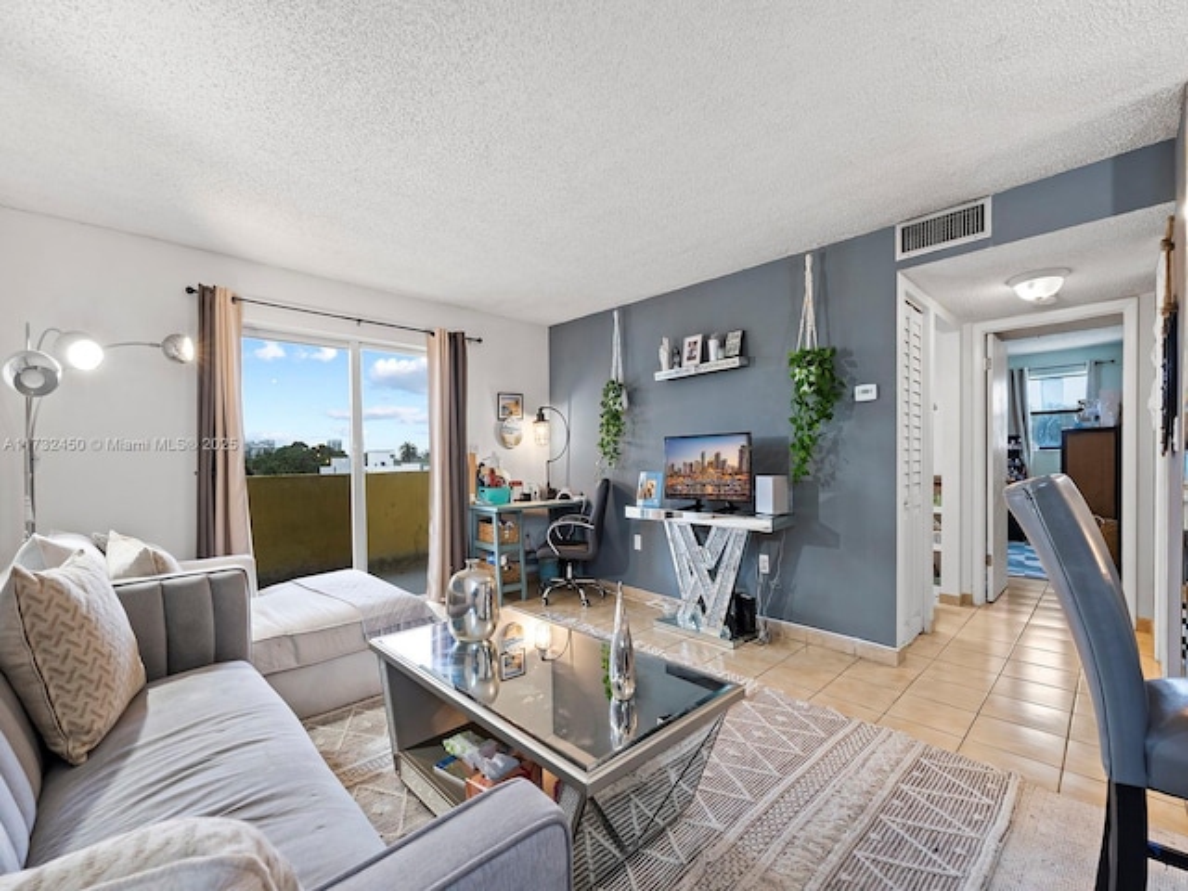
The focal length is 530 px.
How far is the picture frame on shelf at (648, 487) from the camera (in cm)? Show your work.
Endpoints: (650, 470), (650, 508)
Real size ≈ 28.7 cm
Apparent size = 508 - 470 = 38 px
Distance from the camera = focal length × real size / apparent size = 530 × 28.7 / 38 = 400.3 cm
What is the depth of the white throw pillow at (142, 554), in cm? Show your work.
Endpoints: (106, 563), (178, 563)
Real size ≈ 28.9 cm
Apparent size = 178 - 106 = 72 px
Distance from the camera = focal length × real size / apparent size = 530 × 28.9 / 72 = 212.7 cm
